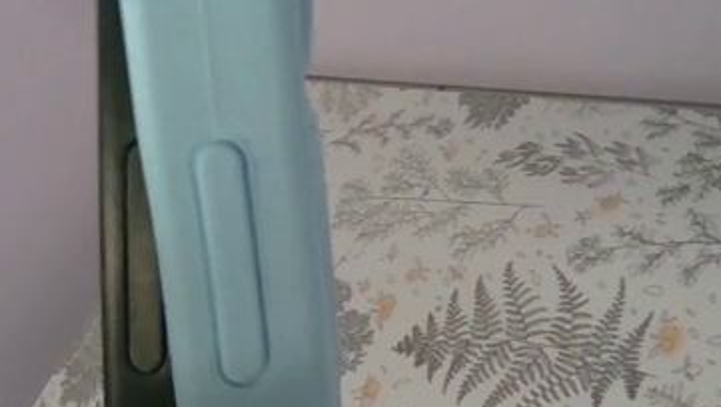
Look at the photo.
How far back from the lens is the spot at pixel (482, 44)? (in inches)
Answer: 22.6in
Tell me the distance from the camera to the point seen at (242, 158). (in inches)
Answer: 2.3in
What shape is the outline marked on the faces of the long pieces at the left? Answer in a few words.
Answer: a long, narrow rounded slot
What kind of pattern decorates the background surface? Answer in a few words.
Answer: ferns, leafy sprigs and small orange flowers
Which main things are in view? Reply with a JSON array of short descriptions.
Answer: ["long light blue piece", "long dark piece", "surface with a botanical print", "plain pale areas"]
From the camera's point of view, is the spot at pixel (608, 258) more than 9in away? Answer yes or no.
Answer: Yes
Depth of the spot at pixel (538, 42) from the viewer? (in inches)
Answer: 21.2in
